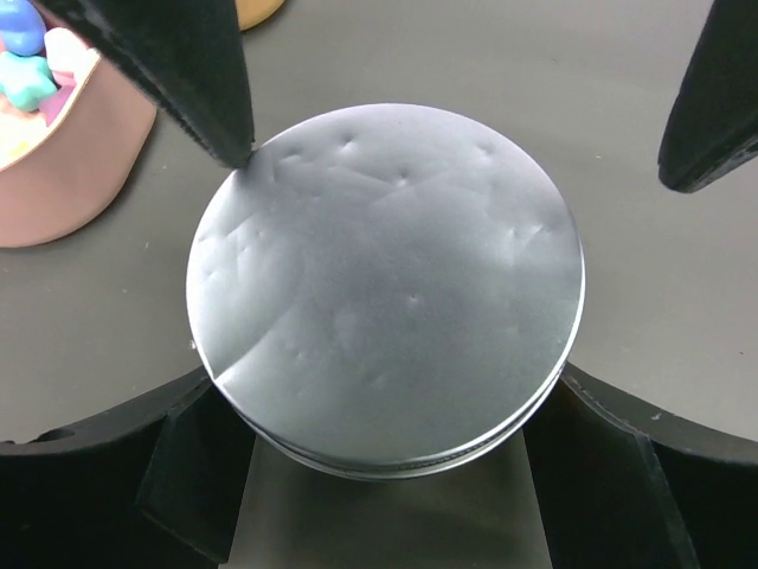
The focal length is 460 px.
Operator: gap between jaw tips and the silver lid at 385,285?
1) 3.5 cm 2) 6.2 cm 3) 2.0 cm
Robot: 2) 6.2 cm
